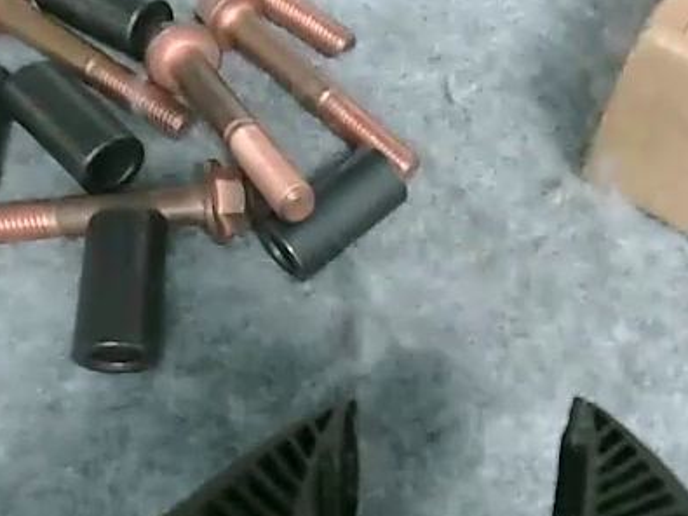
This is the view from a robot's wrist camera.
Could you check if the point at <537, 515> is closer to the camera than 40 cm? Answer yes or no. Yes.
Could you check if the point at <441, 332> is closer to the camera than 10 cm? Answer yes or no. No.
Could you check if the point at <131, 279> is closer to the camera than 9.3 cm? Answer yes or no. No.
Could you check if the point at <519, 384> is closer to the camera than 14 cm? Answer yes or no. No.
